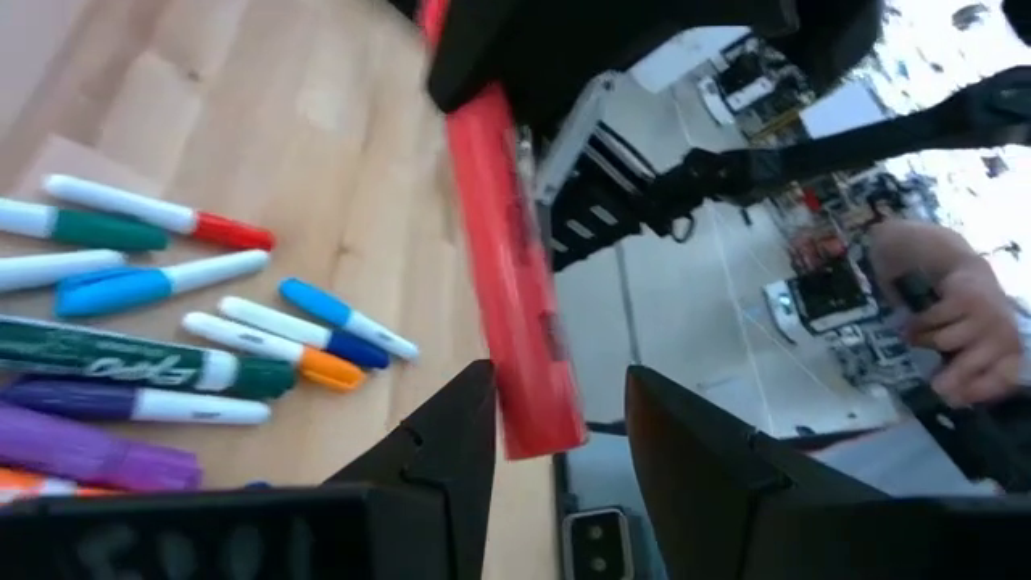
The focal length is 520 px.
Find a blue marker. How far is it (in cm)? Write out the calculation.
Position in the image: (310, 298)
Edges: (281, 285), (418, 353)
Apparent span = √((418 - 281)² + (353 - 285)²) = 153 px
Physical span ≈ 8.4 cm
Depth = focal length × physical span / apparent span = 520 × 8.4 / 153 = 28.5 cm
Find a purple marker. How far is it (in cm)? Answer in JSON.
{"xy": [52, 445], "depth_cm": 16.7}
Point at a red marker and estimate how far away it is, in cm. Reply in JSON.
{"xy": [213, 227], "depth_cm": 24.2}
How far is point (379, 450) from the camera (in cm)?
6.8
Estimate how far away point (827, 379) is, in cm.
478.1
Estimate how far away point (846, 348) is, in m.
4.506
